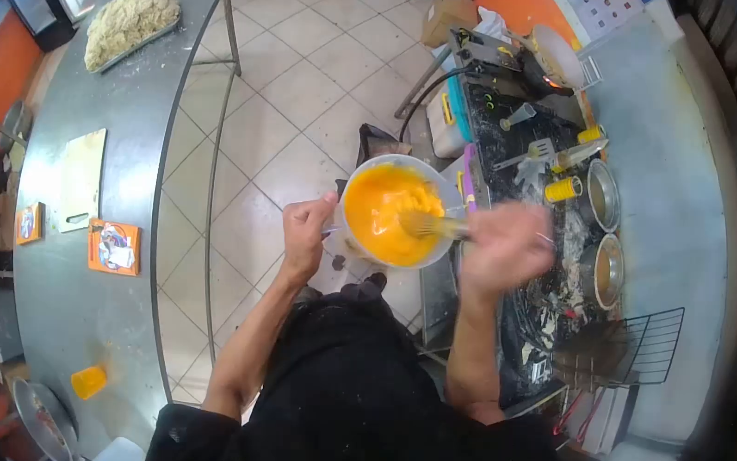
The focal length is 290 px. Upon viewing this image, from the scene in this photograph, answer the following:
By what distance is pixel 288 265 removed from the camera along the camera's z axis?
0.348 m

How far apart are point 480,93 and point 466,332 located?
86.9cm

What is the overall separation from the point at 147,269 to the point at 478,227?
735mm

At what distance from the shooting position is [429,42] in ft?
5.884

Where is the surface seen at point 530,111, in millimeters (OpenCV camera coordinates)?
(523, -385, 755)

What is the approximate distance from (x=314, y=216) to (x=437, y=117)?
4.128ft

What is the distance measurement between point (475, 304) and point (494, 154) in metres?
0.717

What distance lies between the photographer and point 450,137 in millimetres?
1300

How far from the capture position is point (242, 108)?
1.374m

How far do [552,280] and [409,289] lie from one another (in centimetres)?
79.4

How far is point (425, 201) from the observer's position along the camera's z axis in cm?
41.3

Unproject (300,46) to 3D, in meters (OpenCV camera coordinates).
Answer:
(-0.435, -1.150, 1.478)

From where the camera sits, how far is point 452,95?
3.828 ft

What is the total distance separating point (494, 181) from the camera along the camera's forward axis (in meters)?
0.830

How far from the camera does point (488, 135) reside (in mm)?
848

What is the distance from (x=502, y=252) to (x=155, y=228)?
77.8 cm

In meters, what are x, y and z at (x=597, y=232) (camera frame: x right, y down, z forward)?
(0.986, 0.013, 0.935)

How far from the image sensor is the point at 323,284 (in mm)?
1513
